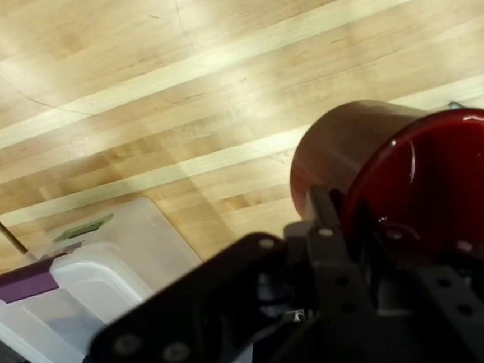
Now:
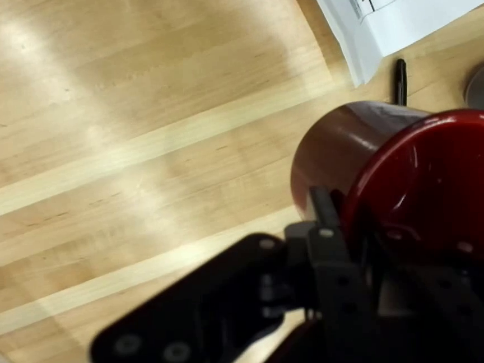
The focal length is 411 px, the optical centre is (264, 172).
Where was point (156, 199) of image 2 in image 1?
[276, 85]
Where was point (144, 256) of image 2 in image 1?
[261, 135]
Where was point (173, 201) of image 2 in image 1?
[290, 89]
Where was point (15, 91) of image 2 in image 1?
out of view
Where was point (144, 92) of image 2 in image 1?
out of view
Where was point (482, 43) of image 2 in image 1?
out of view
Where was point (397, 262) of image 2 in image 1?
on the gripper
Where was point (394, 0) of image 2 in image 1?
out of view
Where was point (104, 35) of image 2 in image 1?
out of view
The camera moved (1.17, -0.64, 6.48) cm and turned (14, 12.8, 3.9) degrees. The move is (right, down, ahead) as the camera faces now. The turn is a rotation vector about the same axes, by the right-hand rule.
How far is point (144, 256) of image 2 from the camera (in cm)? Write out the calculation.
Same point in image 1: (261, 135)
Lens distortion: small
Without the rotation = (261, 135) rotated by (-14, -12.8, -3.9) degrees = (168, 240)
Shift in x = 168 - 144 = 24 px
Pixels from centre = 168 - 264 = -96 px
Depth = (focal length * move right - pixels from centre * move ahead) / shift = (411 * 1.17 - (-96) * 6.48) / 24 = (480.87 - (-622.08)) / 24 = 1102.95 / 24 = 46.0 cm
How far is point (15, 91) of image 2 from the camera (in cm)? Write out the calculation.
Same point in image 1: out of view, so can't triangulate
Depth ~ 37.0 cm
